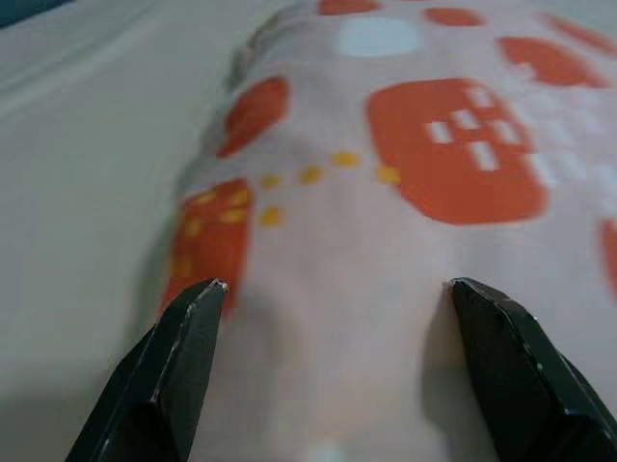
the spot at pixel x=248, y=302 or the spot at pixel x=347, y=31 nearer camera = the spot at pixel x=248, y=302
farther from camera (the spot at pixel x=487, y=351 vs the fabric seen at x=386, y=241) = the fabric seen at x=386, y=241
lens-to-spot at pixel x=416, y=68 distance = 17.4 cm
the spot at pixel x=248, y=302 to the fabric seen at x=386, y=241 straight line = 4.4 cm
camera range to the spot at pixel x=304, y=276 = 11.3 cm
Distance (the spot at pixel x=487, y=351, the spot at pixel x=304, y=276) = 5.1 cm
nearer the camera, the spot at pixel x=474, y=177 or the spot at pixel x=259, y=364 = the spot at pixel x=259, y=364
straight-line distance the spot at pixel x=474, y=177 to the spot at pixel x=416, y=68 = 7.0 cm
